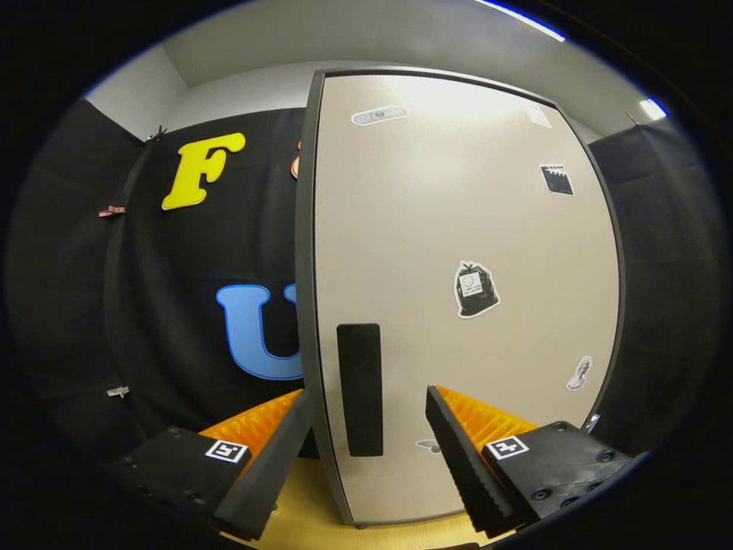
Quick one: depth of the shoe cabinet at (x=463, y=230)? Report lengths in inches. Round it. Number only.
8
Quick one: depth of the spot at pixel (x=223, y=292)? Report lengths in inches. Round it. Number only.
24
Quick one: depth of the spot at pixel (x=418, y=189)? Report lengths in inches. Round it. Number only.
8
Quick one: depth of the spot at pixel (x=329, y=375)? Report lengths in inches. Round it. Number only.
7
Quick one: depth of the spot at pixel (x=337, y=125)? Report lengths in inches. Round it. Number only.
8
Quick one: depth of the spot at pixel (x=467, y=347)? Report lengths in inches. Round it. Number only.
8
I want to know how far the spot at pixel (x=409, y=317) is from the camera. Report lengths in inches. Round it. Number only.
8
